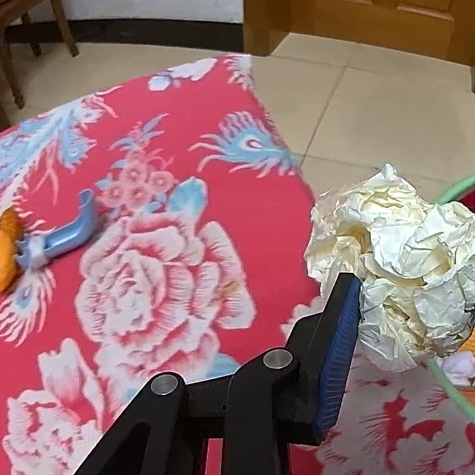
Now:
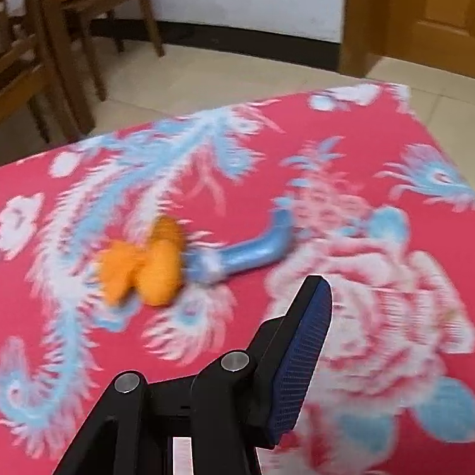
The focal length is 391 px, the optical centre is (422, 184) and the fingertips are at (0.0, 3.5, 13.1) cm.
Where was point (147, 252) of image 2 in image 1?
out of view
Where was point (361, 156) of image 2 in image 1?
[180, 131]
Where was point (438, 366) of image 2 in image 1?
[213, 341]
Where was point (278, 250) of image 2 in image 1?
[86, 231]
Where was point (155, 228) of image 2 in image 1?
out of view
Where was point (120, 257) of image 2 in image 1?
out of view
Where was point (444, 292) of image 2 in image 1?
[229, 264]
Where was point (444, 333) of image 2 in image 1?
[224, 306]
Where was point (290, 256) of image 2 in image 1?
[100, 236]
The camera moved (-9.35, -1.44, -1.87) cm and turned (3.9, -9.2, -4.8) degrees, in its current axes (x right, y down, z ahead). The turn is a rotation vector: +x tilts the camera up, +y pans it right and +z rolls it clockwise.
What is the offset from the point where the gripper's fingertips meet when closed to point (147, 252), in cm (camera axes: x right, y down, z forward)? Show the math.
In image 1: out of view, so can't triangulate
Depth ≈ 18.7 cm
Right of the camera ≈ -16.3 cm
Down from the camera ≈ 4.0 cm
From the fingertips = (right, down, depth) - fingertips = (-16.3, 4.0, 18.7) - (0.0, 3.5, 13.1) = (-16.3, 0.5, 5.6) cm
Would closing now pinch that exact spot? no
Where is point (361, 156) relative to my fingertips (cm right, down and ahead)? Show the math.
In image 1: (180, 131)
Lens distortion: too large to triangulate
Depth ≈ 30.9 cm
Right of the camera = (x - centre x) * depth / focal length = (361 - 422) * 30.9 / 391 = -4.8 cm
Down from the camera = (y - centre y) * depth / focal length = (156 - 184) * 30.9 / 391 = -2.2 cm
From the fingertips = (right, down, depth) - fingertips = (-4.8, -2.2, 30.9) - (0.0, 3.5, 13.1) = (-4.8, -5.7, 17.8) cm
Would closing now pinch that exact spot? no
